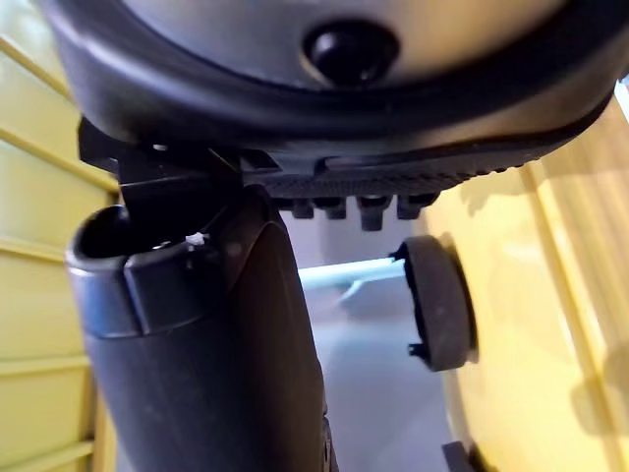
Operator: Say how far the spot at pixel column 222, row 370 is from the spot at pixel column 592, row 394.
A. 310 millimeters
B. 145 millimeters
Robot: B
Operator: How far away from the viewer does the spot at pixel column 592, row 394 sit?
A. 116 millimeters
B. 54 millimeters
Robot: A
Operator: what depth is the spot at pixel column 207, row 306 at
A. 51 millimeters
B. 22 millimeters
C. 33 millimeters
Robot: A
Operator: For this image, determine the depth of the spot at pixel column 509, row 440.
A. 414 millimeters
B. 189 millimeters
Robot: B
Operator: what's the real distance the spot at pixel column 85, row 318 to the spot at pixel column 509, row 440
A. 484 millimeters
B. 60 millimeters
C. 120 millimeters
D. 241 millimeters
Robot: D
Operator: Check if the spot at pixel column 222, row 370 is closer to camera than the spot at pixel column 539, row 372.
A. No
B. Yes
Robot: B
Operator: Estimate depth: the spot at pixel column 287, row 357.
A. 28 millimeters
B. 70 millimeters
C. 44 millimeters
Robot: B
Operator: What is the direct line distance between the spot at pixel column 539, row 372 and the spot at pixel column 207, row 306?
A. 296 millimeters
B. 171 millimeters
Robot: B
